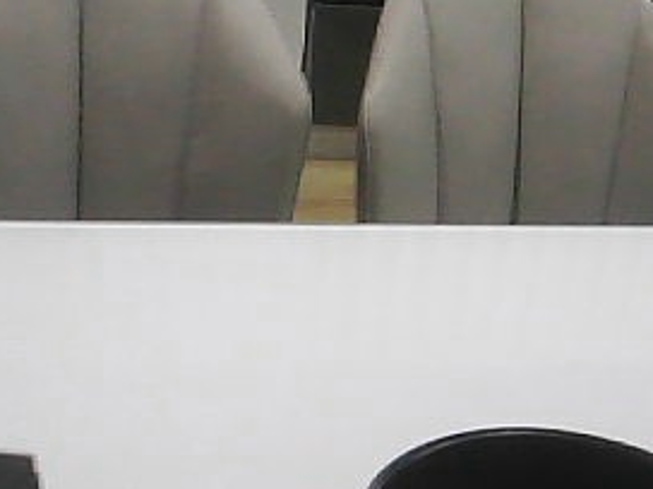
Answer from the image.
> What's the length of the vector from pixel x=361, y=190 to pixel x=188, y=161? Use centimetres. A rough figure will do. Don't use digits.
Twenty centimetres.
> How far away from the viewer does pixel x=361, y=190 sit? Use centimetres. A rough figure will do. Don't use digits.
One hundred thirty-three centimetres.
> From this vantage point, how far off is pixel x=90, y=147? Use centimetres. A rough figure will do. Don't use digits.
One hundred thirty-eight centimetres.
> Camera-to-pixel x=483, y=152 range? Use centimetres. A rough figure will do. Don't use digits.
One hundred forty-three centimetres.
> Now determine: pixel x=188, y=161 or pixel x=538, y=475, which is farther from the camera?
Pixel x=188, y=161.
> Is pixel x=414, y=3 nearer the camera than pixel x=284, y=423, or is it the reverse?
Pixel x=284, y=423.
